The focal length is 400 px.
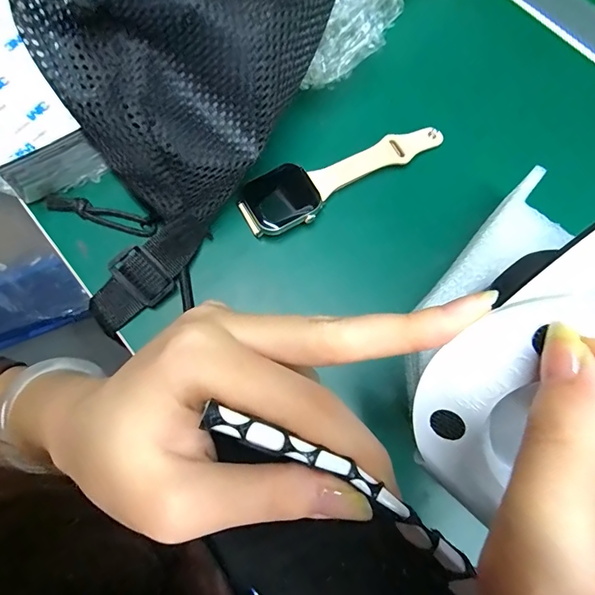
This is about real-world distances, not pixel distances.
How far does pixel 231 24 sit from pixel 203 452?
19.6 centimetres

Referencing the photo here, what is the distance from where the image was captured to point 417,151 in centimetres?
24.7

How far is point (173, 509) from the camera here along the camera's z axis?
0.10 m

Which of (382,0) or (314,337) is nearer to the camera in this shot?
(314,337)

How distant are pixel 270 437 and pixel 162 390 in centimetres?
3.2

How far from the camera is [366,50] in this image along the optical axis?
0.23 m

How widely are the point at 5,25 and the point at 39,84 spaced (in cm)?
4.4

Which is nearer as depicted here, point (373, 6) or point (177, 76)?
point (177, 76)

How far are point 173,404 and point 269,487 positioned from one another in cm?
3.4

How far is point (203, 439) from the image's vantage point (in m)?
0.12

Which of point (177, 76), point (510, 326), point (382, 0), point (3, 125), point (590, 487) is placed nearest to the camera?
point (590, 487)

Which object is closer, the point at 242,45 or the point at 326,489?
the point at 326,489

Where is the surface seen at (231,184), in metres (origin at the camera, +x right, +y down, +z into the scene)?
(-0.035, -0.060, 0.215)

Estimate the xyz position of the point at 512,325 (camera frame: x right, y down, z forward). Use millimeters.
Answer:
(53, 7, 100)

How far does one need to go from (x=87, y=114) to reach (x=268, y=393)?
0.15 m

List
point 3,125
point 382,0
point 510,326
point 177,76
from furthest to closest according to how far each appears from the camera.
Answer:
1. point 382,0
2. point 3,125
3. point 177,76
4. point 510,326

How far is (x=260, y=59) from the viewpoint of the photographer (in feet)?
0.69

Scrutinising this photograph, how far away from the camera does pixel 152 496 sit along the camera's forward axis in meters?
0.11

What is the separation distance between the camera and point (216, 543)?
0.992ft

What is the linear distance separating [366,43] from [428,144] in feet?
0.23

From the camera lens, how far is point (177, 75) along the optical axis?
0.18 meters

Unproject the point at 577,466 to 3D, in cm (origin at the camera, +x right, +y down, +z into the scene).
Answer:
(5.3, 3.2, 7.6)

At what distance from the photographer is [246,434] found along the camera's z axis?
0.332 ft
